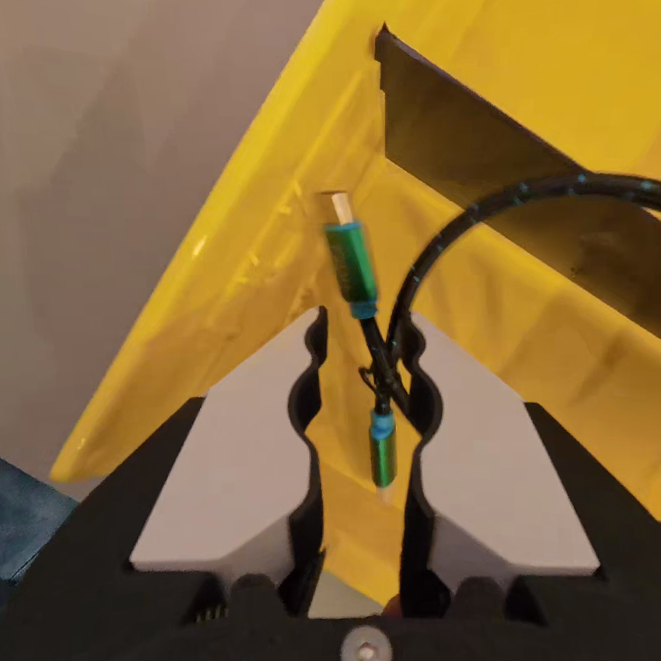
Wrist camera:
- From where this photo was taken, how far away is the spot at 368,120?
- 14.7 cm
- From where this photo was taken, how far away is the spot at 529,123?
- 19.2 cm
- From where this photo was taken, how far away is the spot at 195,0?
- 20.8 cm
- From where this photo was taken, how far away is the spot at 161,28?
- 20.9 cm
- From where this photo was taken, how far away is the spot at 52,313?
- 21.5 cm
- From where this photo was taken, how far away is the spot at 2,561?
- 30.0 cm
